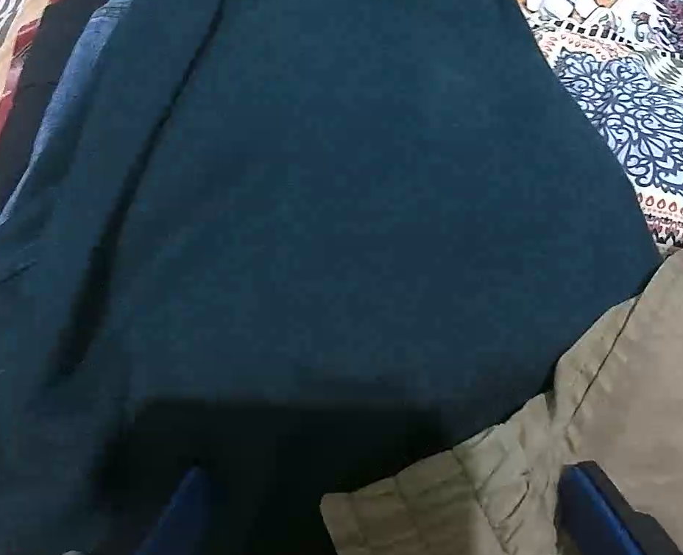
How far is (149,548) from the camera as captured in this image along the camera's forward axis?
0.07 m

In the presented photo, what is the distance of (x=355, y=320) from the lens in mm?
115

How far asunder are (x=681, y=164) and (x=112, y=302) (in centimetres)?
21.6

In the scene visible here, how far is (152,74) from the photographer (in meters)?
0.13

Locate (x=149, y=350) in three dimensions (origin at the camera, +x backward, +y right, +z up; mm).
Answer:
(-105, -48, -17)

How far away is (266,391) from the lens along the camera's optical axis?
10.7cm

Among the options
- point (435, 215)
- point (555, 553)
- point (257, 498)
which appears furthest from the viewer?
point (435, 215)

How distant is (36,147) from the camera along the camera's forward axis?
5.28 inches

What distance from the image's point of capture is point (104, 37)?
0.15 metres

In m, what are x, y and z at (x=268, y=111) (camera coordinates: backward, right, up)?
(-0.132, -0.023, 0.051)

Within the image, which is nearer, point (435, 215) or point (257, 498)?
point (257, 498)

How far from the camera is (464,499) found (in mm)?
93

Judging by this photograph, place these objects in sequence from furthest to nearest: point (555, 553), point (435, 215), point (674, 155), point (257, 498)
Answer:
1. point (674, 155)
2. point (435, 215)
3. point (257, 498)
4. point (555, 553)

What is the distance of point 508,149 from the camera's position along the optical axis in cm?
14.7

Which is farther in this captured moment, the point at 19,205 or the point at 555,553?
the point at 19,205

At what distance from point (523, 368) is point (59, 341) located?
0.397 ft

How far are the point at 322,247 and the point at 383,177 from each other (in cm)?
3.0

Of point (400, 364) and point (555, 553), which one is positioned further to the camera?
point (400, 364)

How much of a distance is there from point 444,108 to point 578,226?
0.201ft

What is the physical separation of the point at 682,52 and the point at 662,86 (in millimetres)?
161

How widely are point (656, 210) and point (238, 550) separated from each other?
0.617 feet

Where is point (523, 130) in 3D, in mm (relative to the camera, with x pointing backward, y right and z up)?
(-154, 66, 57)

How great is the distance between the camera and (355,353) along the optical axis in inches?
4.43
